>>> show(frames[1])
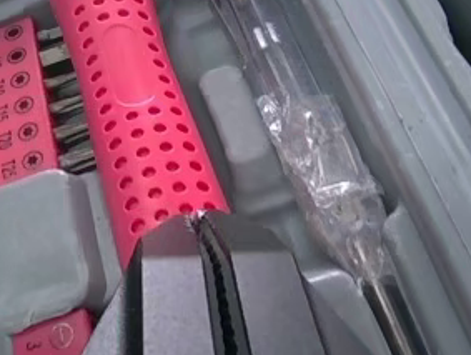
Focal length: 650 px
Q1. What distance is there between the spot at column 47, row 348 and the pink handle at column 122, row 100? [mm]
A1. Looks like 51mm.

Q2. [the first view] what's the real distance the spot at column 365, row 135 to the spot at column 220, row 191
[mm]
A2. They're about 29mm apart.

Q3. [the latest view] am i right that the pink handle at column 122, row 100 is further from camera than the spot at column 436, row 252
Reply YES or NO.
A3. YES

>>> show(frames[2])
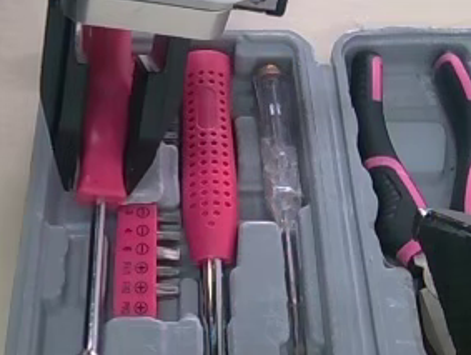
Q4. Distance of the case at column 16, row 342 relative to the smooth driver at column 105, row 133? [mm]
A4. Roughly 80mm.

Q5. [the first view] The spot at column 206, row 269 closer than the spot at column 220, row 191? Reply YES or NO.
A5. YES

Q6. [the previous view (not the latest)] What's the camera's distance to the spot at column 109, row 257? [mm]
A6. 125mm from the camera.

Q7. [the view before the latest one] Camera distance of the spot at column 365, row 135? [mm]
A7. Around 128mm.

